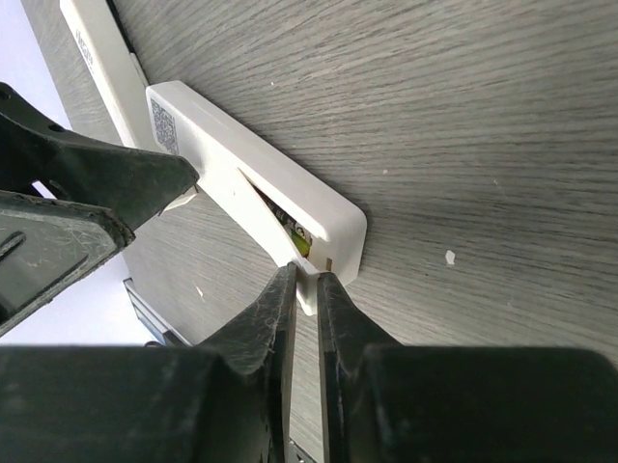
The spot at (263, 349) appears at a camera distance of 3 inches.
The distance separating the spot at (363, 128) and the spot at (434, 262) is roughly 2 inches.
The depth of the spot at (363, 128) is 5 inches.
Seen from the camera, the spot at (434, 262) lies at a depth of 5 inches.
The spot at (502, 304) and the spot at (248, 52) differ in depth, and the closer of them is the spot at (502, 304).
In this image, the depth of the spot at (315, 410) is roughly 10 inches.
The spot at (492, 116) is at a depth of 4 inches.
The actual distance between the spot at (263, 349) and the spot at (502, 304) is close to 3 inches.
